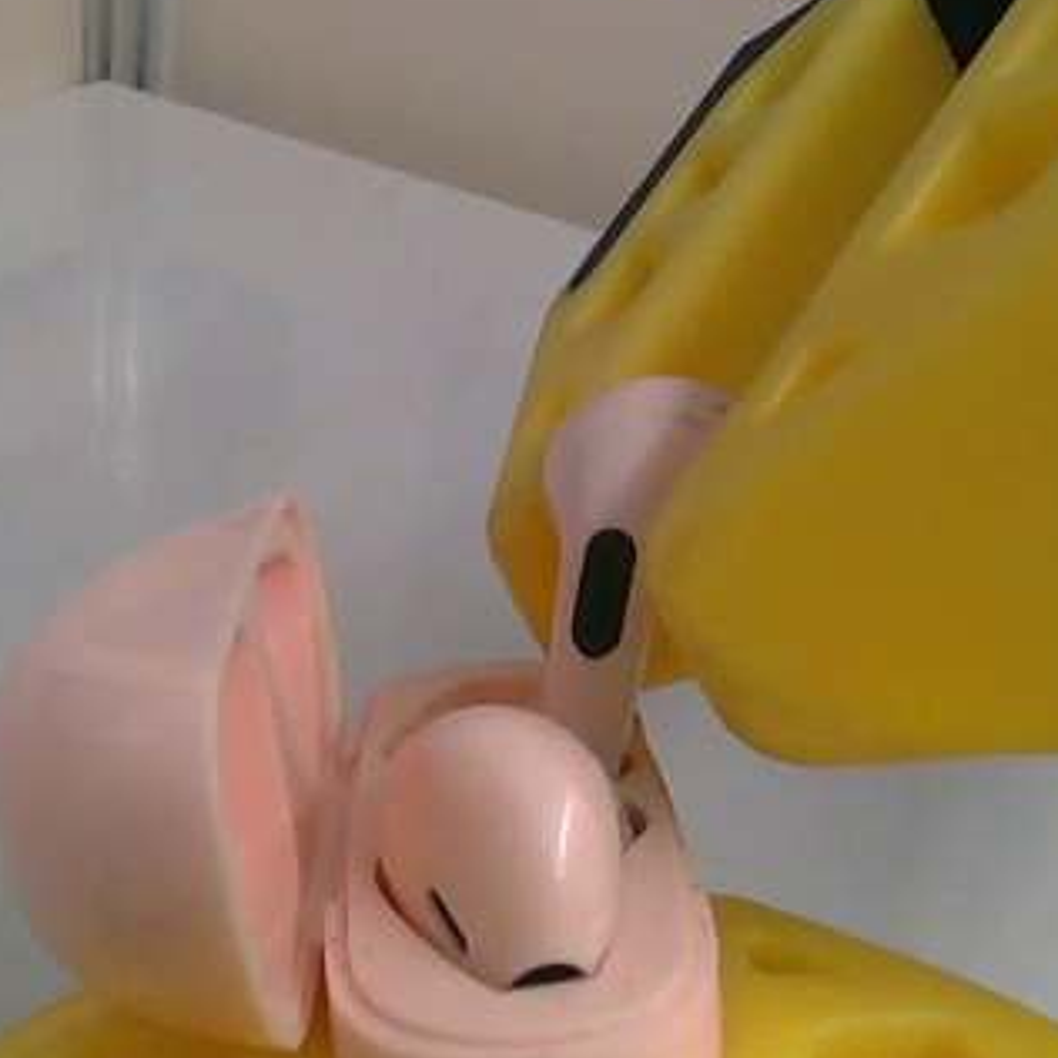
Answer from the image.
Moving the pale pink rounded charging case at (182, 798) toward the tiny pale pink stemmed earbud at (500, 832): is that a move to the left or to the right in this view?

Right.

In the photo, is the tiny pale pink stemmed earbud right or left of the lid?

Right.

With an aperture of 3.1cm, is the gripper too narrow for the tiny pale pink stemmed earbud? Reply YES or NO.

NO.

